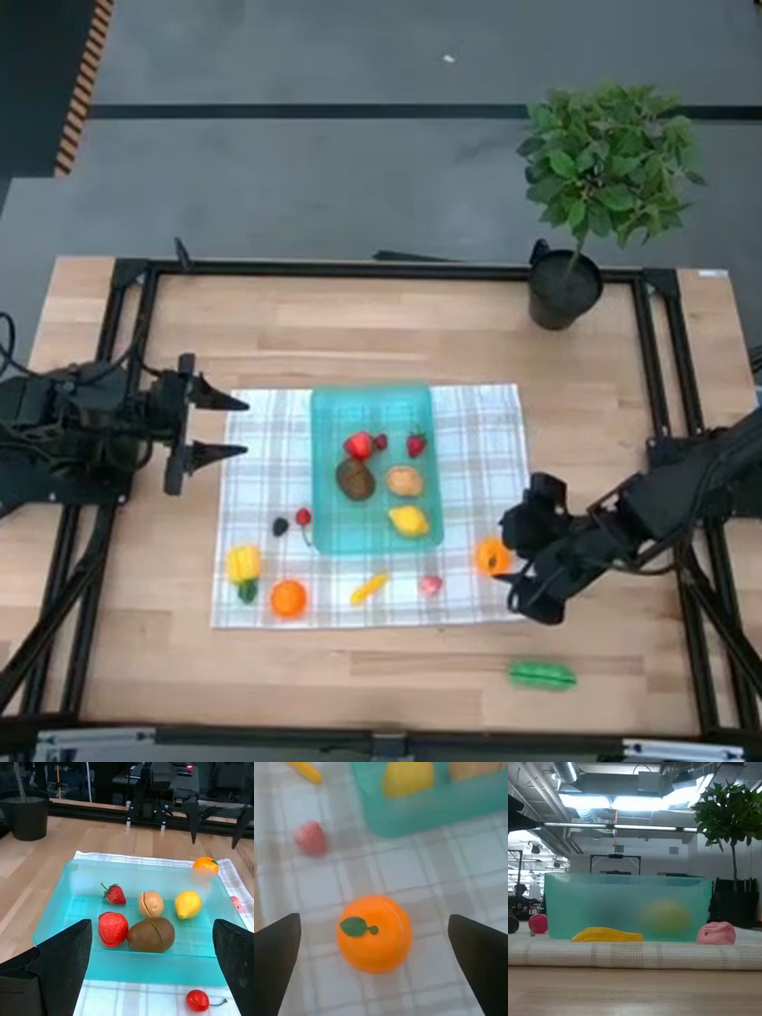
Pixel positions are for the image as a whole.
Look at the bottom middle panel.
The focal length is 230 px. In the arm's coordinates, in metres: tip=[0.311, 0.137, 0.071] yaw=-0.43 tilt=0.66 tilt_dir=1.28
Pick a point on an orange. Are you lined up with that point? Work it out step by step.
Orange: at (374, 933)
Going straight down, the gripper lands at: (379, 934)
Offset right in the picture ~ -0.002 m
Offset up in the picture ~ 0.000 m
Picture right, in the arm's axes = (cos(yaw), sin(yaw)) = (cos(-0.43), sin(-0.43)) = (0.909, -0.417)
Picture up, in the arm's axes = (-sin(yaw), cos(yaw)) = (0.417, 0.909)
Move = offset right * picture right + offset up * picture up = -0.002 * (0.909, -0.417) + 0.000 * (0.417, 0.909) = (-0.002, 0.001) m
Goal = tip + move = (0.311, 0.137) + (-0.002, 0.001) = (0.309, 0.138) m
Length of the move = sqrt((-0.002)**2 + 0.001**2) = 0.002 m
Lined up (within 0.02 m)? 0.002 < 0.02, so yes
